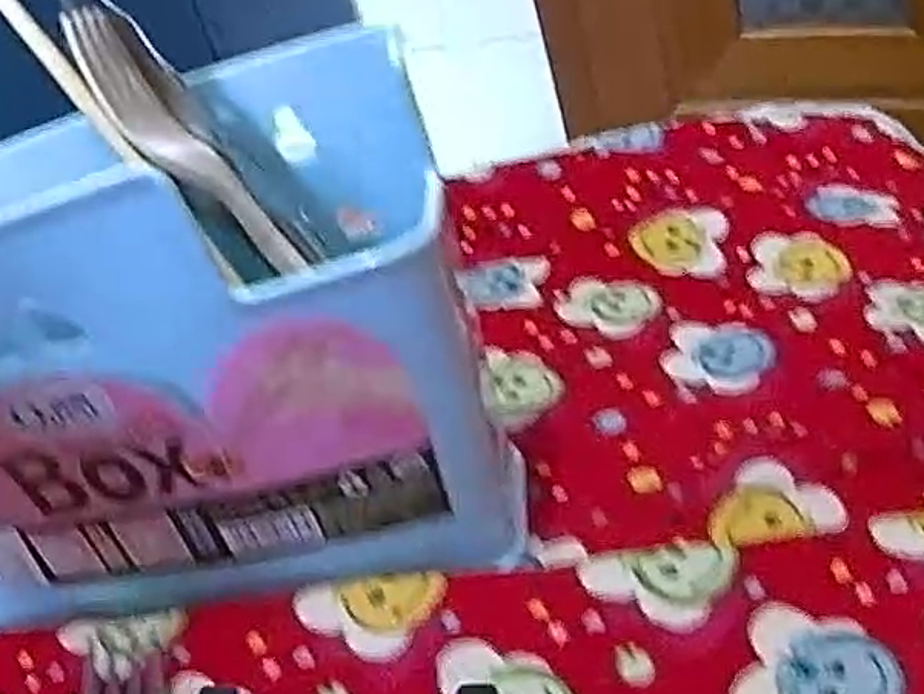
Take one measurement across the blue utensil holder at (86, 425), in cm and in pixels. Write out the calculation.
Actual size ≈ 14.4 cm
Edges: (56, 123), (193, 605)
Size in the image = √((193 − 56)² + (605 − 123)²) = 501 px
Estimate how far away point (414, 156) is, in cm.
22.6
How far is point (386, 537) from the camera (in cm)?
25.1
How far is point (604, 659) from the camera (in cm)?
20.9
